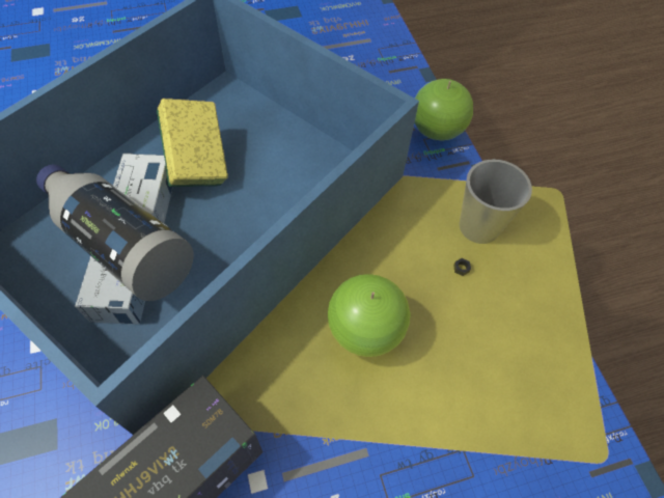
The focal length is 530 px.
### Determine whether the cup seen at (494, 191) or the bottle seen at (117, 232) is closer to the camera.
The bottle, I think.

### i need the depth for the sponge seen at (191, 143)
Roughly 585 millimeters.

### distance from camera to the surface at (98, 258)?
Roughly 470 millimeters.

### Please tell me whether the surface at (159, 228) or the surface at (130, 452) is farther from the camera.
The more distant is the surface at (159, 228).

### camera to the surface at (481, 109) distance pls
About 1591 millimeters.

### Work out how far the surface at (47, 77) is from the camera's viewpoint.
Around 717 millimeters.

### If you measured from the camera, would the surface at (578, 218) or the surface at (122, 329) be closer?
The surface at (122, 329) is closest.

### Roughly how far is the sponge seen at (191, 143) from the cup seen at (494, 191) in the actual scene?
Roughly 337 millimeters in a straight line.

